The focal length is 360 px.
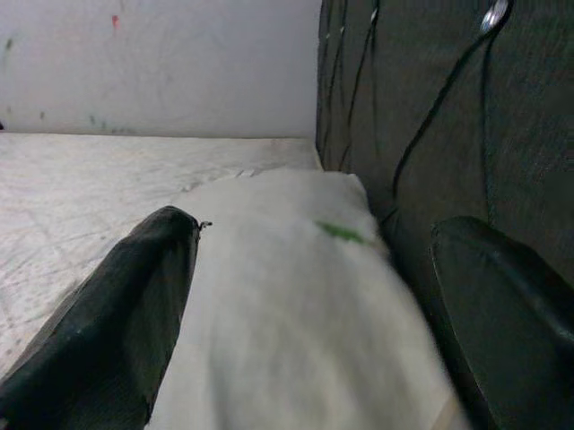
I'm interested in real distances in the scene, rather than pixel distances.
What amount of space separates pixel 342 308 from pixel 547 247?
125mm

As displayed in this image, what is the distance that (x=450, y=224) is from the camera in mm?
96

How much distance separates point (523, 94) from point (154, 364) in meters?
0.20

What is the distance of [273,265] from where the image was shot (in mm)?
278

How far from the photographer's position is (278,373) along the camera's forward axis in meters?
0.19

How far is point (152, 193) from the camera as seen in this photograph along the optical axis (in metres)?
0.84

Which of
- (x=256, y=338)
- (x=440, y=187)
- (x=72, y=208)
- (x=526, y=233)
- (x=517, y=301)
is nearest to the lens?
(x=517, y=301)

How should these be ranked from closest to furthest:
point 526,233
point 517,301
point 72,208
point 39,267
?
1. point 517,301
2. point 526,233
3. point 39,267
4. point 72,208

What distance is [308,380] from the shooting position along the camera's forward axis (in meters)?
0.19

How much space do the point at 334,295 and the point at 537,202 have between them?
0.14 meters

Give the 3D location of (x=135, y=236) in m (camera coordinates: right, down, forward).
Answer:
(-0.033, 0.006, 0.081)

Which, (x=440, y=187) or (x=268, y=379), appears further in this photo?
(x=440, y=187)

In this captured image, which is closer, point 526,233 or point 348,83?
point 526,233

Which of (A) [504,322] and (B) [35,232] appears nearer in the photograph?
(A) [504,322]

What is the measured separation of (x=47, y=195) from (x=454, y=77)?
2.822ft

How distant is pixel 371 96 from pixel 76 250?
1.724 feet

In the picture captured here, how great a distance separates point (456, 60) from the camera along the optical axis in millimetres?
255

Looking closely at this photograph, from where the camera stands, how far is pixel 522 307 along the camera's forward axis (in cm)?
6.6

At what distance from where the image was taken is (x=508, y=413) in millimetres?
73

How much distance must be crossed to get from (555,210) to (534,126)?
1.66 inches

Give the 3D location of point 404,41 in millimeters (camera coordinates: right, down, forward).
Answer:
(118, -168, 365)

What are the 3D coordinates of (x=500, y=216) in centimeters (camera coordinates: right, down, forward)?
(11.6, 0.4, 19.7)

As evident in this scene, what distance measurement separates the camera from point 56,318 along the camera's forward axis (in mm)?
60
